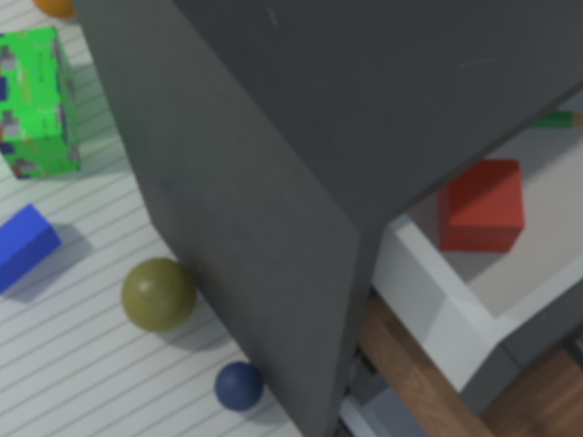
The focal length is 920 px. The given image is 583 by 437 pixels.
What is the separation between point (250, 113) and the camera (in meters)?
0.344

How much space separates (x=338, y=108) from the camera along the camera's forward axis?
0.331m

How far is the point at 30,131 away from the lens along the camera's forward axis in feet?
2.697

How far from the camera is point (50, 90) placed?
0.839m

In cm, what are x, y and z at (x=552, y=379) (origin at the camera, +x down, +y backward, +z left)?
(8.6, -49.3, -14.0)

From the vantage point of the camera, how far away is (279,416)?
0.801 meters

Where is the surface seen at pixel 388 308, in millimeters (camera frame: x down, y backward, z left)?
(43, -438, -46)

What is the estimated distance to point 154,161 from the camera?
24.55 inches

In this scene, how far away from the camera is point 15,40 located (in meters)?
0.860

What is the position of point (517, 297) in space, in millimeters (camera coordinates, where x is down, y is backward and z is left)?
(35, -406, -100)

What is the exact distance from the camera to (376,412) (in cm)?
68.7

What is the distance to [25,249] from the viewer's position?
0.817 m
